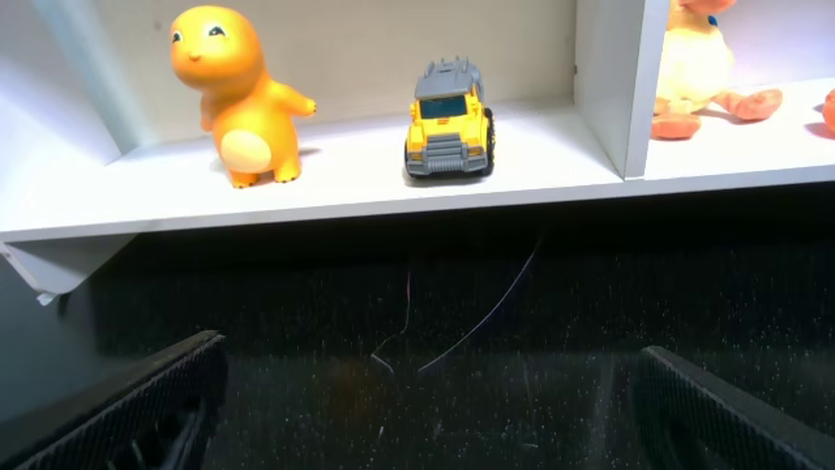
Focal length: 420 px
Before I do anything, I need to know how wide the yellow toy truck near (450, 141) is. 5.8 cm
Depth reading at the yellow toy truck near (450, 141)? 28.4 cm
